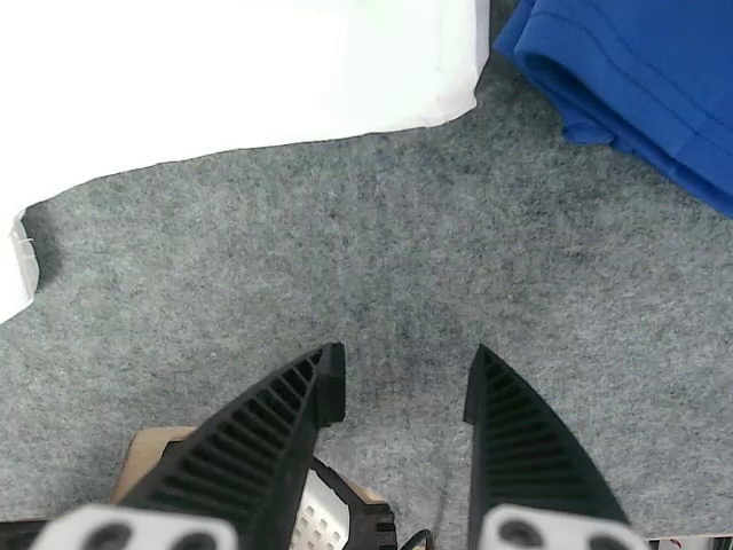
Tell me the distance from the viewpoint to pixel (542, 142). In metres, please.
~0.198 meters
What's the range from the camera to pixel (485, 191) in metres?
~0.206 meters
In three-dimensional space, how far apart are pixel (611, 418) and pixel (128, 32) in metres?
~0.262 meters
How far is pixel (653, 93) from me, looking through this camera in metres?
~0.166 meters
